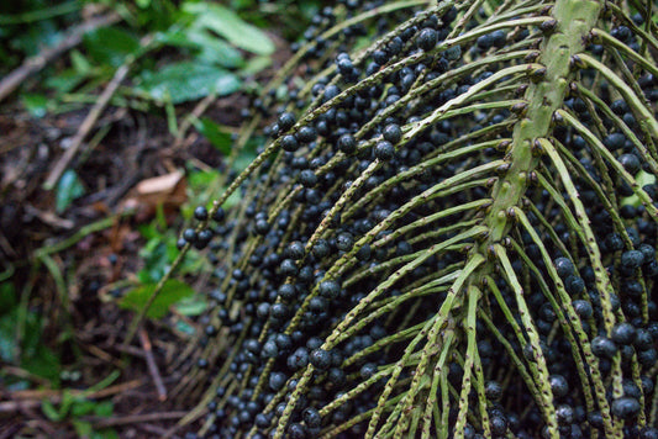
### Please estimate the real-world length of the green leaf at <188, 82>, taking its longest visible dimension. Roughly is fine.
4 inches

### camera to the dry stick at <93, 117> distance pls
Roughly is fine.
33 inches

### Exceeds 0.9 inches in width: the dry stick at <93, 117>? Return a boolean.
false

